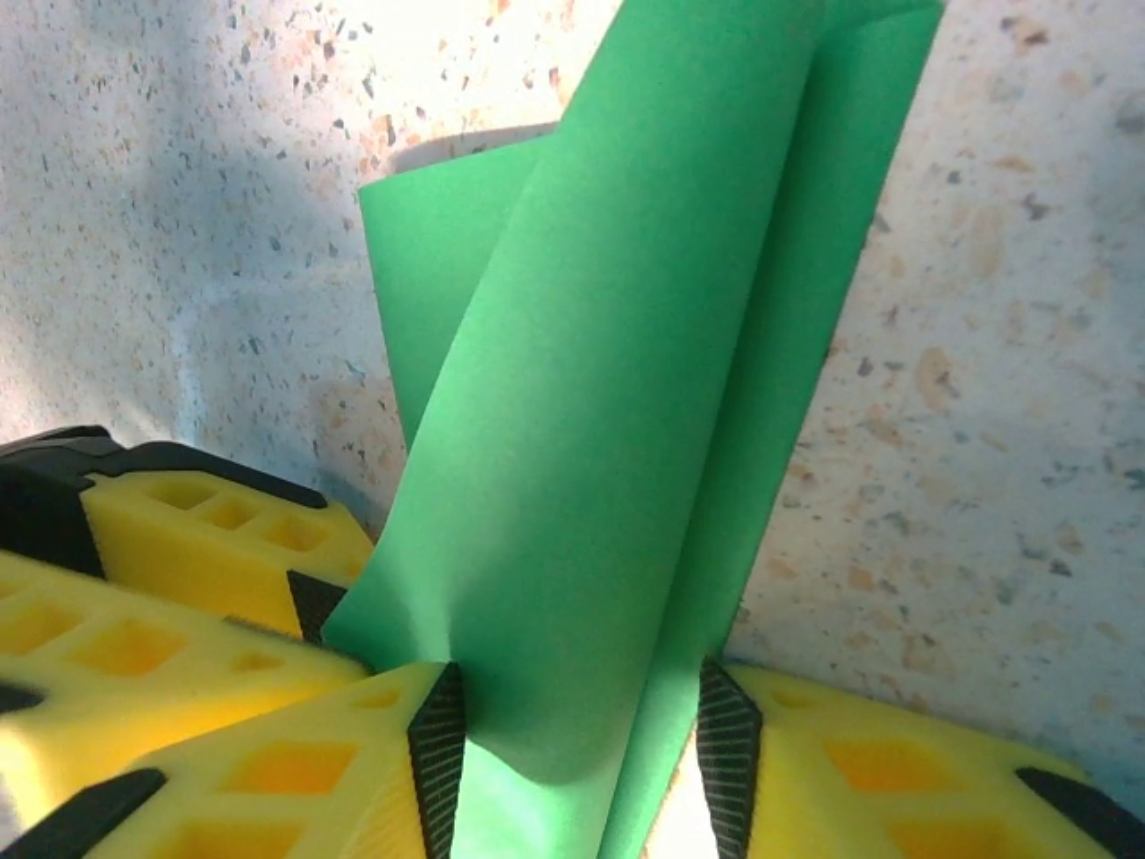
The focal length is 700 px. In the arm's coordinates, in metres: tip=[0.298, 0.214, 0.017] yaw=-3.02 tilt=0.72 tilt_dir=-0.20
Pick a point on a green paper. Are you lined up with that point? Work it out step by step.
Green paper: at (546, 484)
Spot straight below the gripper: (585, 696)
Gap right in the image ≈ 0.001 m
Gap up in the image ≈ 0.031 m
Image right, in the arm's axes = (cos(yaw), sin(yaw)) = (cos(-3.02), sin(-3.02)) = (-0.993, -0.121)
Image up, in the arm's axes = (-sin(yaw), cos(yaw)) = (0.121, -0.993)
Move = gap right × image right + gap up × image up = 0.001 × (-0.993, -0.121) + 0.031 × (0.121, -0.993) = (0.003, -0.031) m
Target = tip + move = (0.298, 0.214) + (0.003, -0.031) = (0.301, 0.183) m
Length of the move = √(0.003² + (-0.031)²) = 0.031 m
Lined up (within 0.02 m)? 0.031 ≥ 0.02, so no
